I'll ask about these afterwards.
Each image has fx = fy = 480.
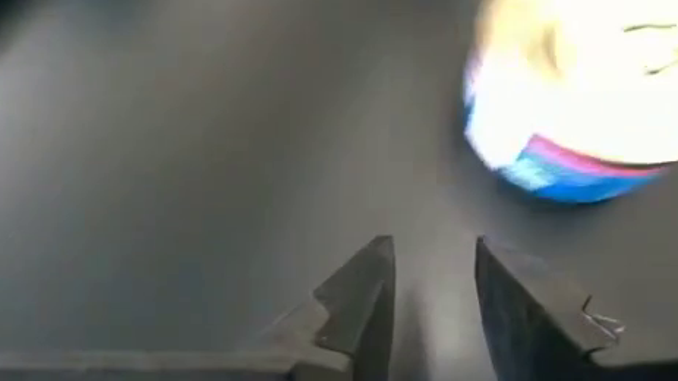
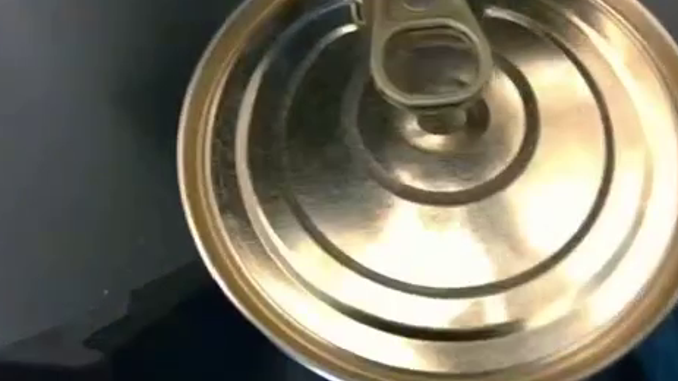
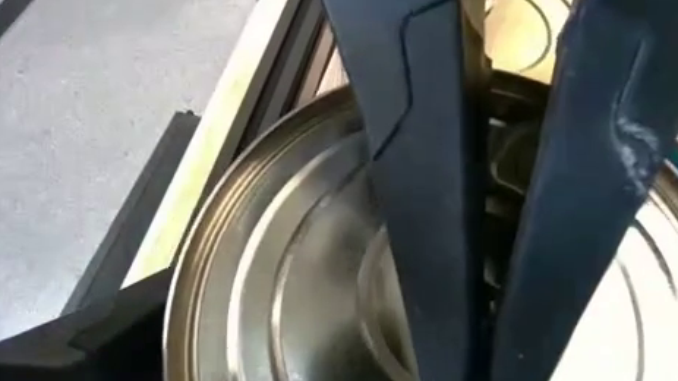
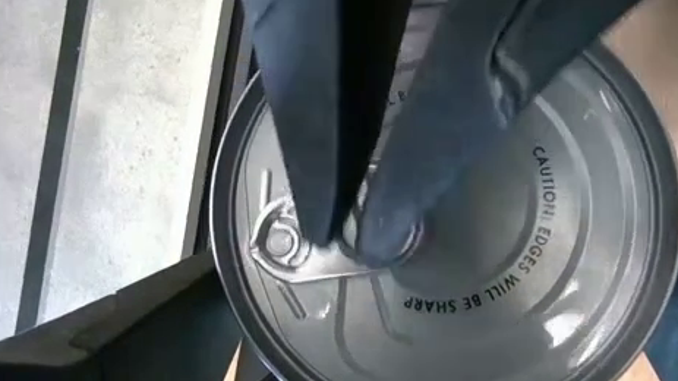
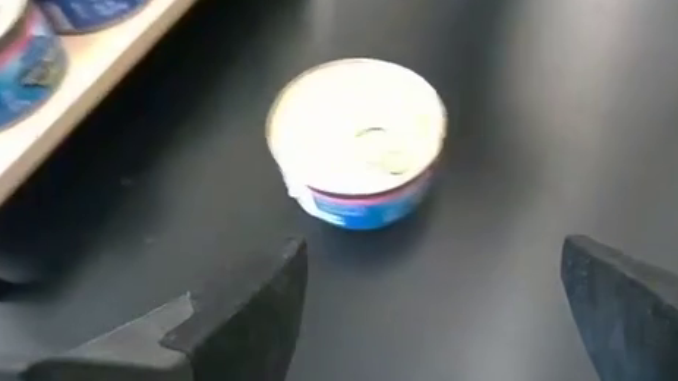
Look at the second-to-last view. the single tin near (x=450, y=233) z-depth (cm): 8.4
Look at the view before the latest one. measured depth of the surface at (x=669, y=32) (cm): 12.5
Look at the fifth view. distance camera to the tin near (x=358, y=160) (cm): 22.9
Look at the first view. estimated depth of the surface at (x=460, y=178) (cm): 17.3
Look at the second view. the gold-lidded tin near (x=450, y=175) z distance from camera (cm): 7.4
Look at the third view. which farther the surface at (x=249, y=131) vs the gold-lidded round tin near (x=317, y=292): surface at (x=249, y=131)
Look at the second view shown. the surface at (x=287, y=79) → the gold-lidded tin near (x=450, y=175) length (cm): 3.2
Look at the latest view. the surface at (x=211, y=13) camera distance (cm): 36.0
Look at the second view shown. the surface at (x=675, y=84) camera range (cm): 7.0
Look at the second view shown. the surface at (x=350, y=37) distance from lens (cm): 8.3
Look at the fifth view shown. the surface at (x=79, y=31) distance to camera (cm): 28.7
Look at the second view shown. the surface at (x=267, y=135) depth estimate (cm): 8.0
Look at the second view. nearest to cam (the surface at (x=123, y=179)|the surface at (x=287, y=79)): surface at (x=287, y=79)
